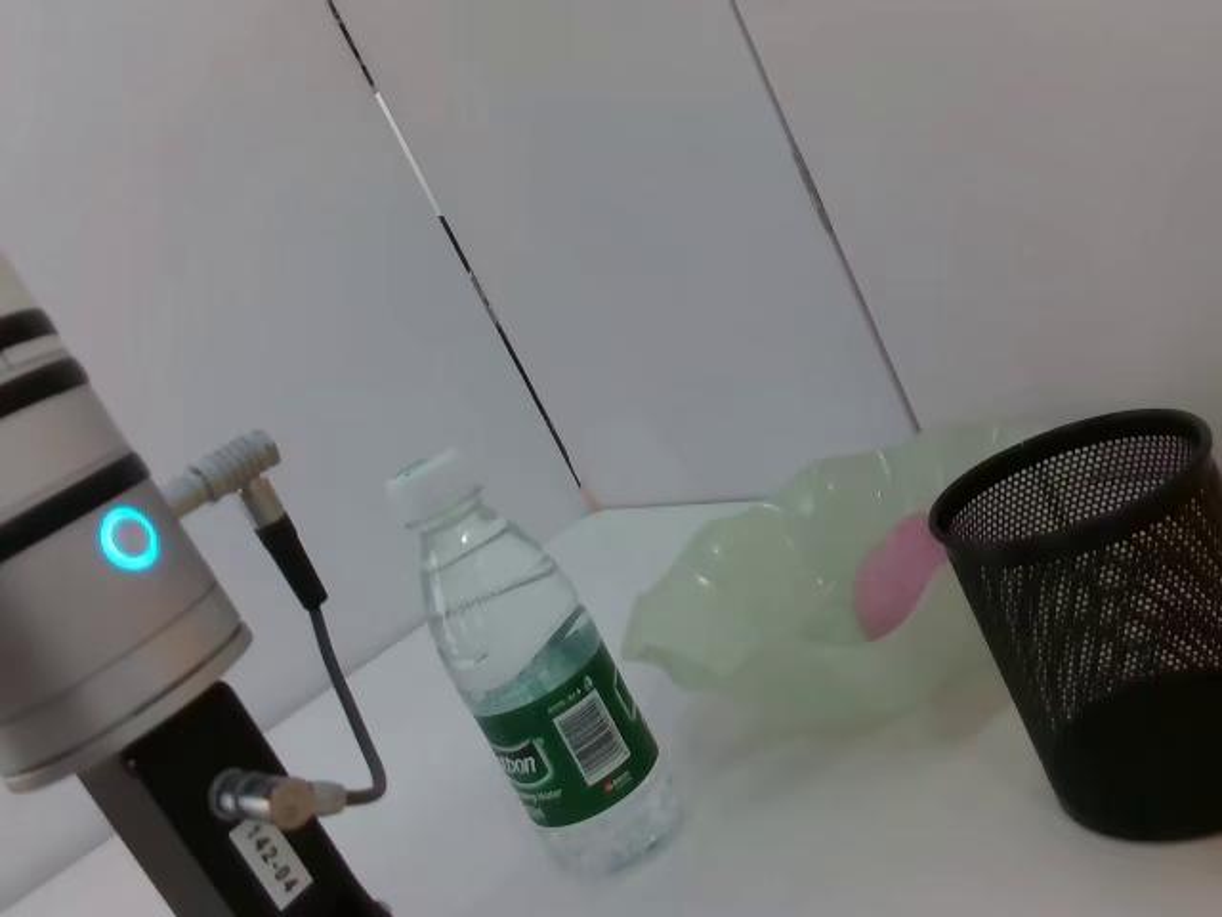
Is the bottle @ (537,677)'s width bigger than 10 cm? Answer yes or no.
no
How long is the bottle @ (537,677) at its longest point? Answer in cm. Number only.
17.6
